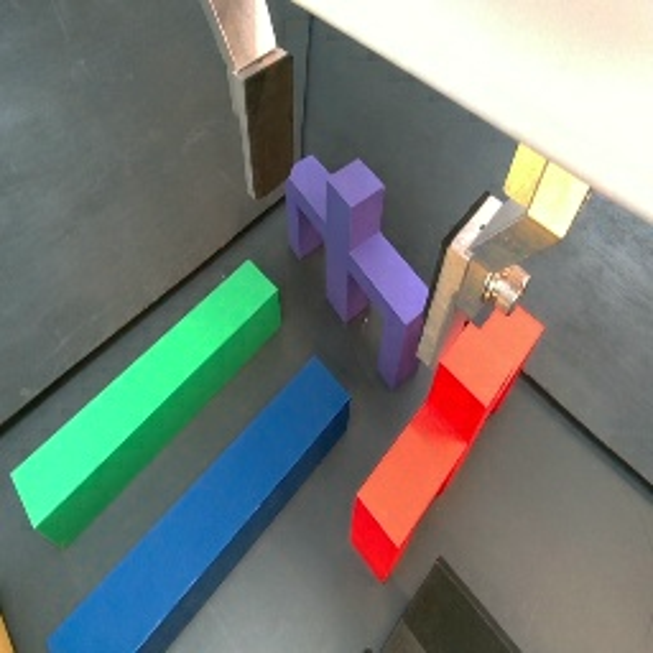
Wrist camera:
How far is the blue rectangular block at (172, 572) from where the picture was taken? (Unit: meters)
It's roughly 0.226 m from the lens.

